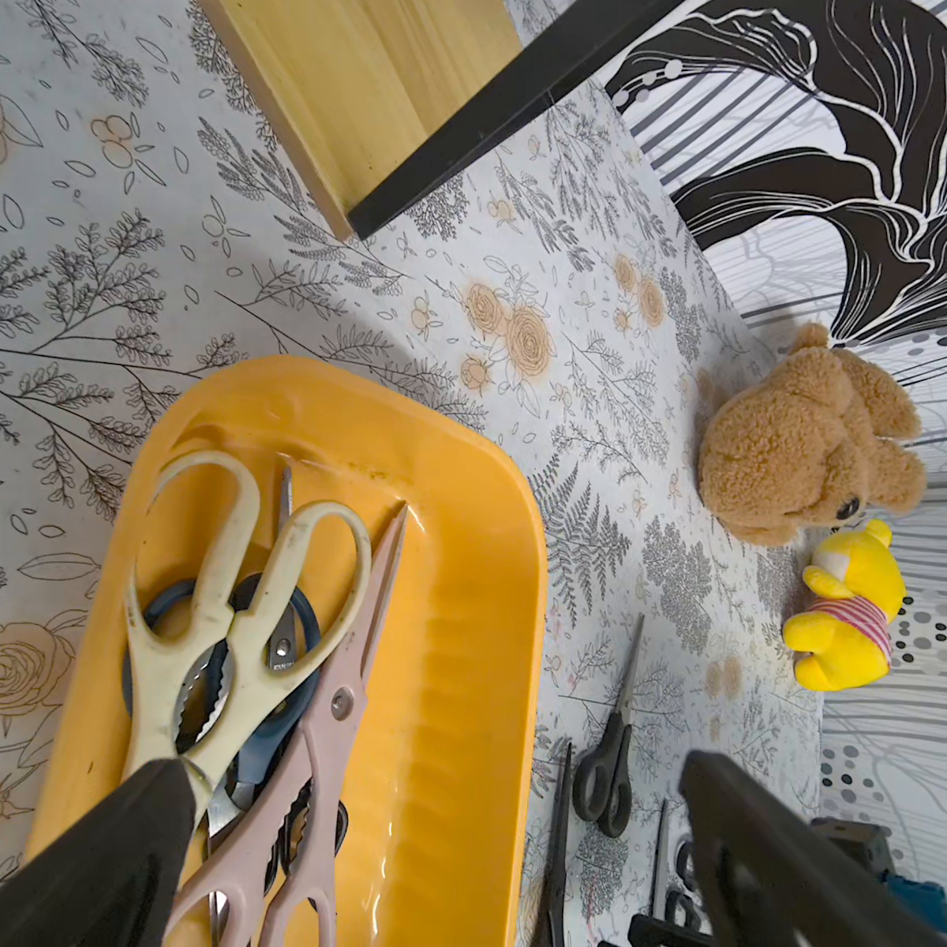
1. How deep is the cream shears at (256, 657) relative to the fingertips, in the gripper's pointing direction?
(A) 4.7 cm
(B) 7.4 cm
(B)
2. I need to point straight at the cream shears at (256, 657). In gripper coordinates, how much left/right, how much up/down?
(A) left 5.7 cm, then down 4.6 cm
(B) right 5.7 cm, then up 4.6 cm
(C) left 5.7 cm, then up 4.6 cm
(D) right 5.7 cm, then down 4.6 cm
(A)
